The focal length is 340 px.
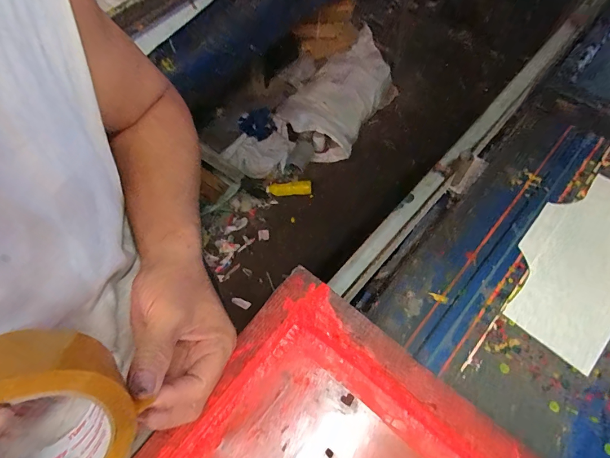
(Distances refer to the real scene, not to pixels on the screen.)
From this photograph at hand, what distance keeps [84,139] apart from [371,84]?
1.641 metres

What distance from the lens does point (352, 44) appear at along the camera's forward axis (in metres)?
1.727

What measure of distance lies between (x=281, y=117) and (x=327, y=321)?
1422mm

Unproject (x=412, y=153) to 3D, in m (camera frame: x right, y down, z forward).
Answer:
(0.557, -0.393, 1.775)

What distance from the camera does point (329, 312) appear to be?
1.144 feet

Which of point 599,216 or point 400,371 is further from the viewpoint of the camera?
point 599,216

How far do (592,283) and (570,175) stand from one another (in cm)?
17.2

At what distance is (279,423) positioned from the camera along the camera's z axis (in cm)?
34.2

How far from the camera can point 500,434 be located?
29.7 cm

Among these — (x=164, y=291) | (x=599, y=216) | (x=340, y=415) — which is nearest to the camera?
(x=164, y=291)

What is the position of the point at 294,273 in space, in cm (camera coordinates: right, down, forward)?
(-1.2, 4.8, 36.6)

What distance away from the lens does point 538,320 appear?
1.350 ft

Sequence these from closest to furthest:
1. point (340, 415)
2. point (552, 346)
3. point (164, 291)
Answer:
point (164, 291), point (340, 415), point (552, 346)

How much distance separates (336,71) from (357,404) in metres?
1.625

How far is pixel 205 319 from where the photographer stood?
0.283m

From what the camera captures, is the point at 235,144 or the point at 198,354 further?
the point at 235,144

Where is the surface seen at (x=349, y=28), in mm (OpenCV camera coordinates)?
(214, -969, 1654)

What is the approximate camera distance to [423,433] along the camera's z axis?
13.10 inches

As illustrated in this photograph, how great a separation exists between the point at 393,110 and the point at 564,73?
4.237 feet

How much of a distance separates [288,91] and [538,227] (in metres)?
1.394

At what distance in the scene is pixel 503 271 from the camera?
1.464 feet

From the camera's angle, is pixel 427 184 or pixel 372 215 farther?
pixel 372 215

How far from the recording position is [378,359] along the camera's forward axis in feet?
1.075
